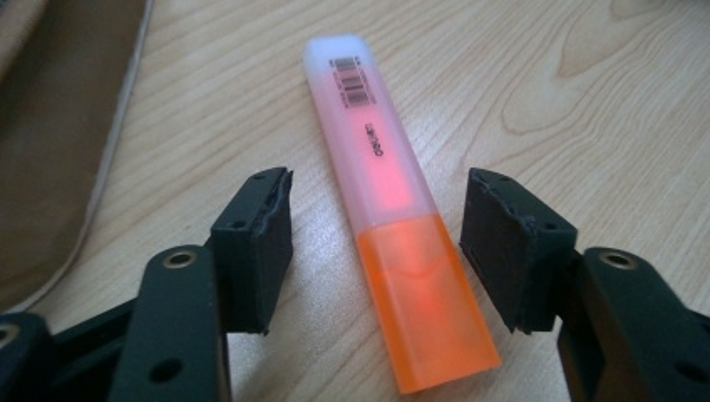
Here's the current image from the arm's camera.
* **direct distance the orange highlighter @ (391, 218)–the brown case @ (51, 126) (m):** 0.097
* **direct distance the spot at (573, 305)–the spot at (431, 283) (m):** 0.031
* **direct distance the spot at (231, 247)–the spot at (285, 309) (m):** 0.037
